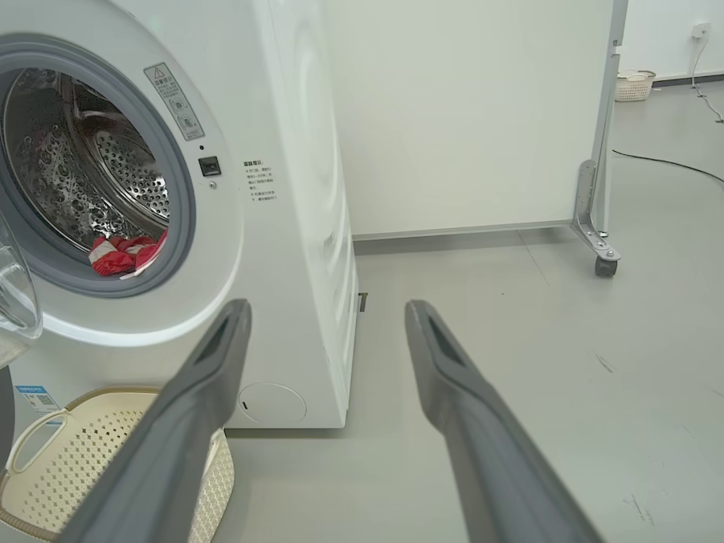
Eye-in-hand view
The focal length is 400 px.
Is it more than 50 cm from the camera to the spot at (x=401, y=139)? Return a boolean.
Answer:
true
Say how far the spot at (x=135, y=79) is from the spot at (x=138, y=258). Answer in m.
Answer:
about 0.254 m
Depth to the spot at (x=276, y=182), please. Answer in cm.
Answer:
about 42.1 cm
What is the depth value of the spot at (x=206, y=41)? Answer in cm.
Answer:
about 36.0 cm
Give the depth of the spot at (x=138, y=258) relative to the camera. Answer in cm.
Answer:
about 54.4 cm
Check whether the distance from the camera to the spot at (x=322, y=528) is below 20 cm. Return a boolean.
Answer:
false
